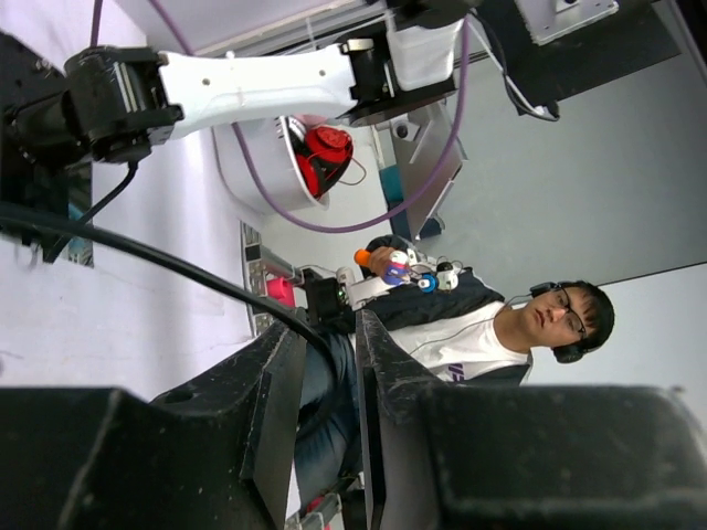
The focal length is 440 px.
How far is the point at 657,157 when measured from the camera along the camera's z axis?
215.4 cm

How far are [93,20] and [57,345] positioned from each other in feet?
1.36

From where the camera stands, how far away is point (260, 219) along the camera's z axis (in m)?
0.96

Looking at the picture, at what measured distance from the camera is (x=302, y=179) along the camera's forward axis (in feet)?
2.54

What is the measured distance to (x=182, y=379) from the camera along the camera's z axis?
55.7cm

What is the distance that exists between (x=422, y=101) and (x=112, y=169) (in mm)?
374

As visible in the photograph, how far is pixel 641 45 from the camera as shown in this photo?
0.63 meters

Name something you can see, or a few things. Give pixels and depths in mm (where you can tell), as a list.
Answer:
- thin black cord [166, 260]
- person [497, 331]: 1222 mm

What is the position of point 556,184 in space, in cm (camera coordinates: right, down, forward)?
(110.0, -43.9, 224.6)

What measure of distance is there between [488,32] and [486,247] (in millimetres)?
1694

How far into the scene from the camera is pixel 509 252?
225.0 centimetres

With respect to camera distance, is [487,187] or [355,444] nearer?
[355,444]

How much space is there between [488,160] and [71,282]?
229.9 centimetres

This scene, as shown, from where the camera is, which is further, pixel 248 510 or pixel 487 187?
pixel 487 187

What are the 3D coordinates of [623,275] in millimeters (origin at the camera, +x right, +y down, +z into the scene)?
(1349, 31, 2081)

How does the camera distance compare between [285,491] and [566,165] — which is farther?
[566,165]

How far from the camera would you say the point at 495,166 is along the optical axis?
2.35 meters

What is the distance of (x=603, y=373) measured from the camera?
1988mm
